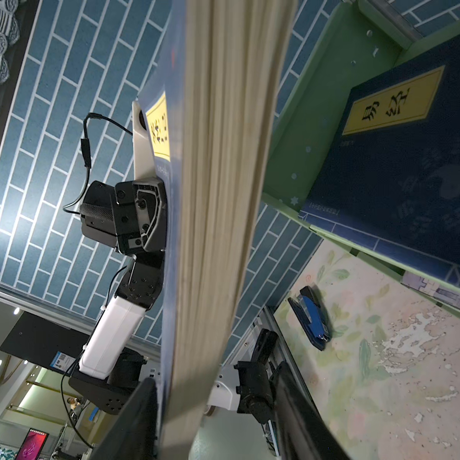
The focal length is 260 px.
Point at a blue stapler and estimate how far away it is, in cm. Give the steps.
Position in the image: (306, 307)
Endpoints: (299, 295), (326, 343)
Apparent size = √((326 − 299)² + (343 − 295)²) = 55 px
True size ≈ 12.4 cm
Distance from the camera = focal length × true size / apparent size = 260 × 12.4 / 55 = 58.6 cm
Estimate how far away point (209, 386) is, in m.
0.08
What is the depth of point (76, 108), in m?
0.61
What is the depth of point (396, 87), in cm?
19.9
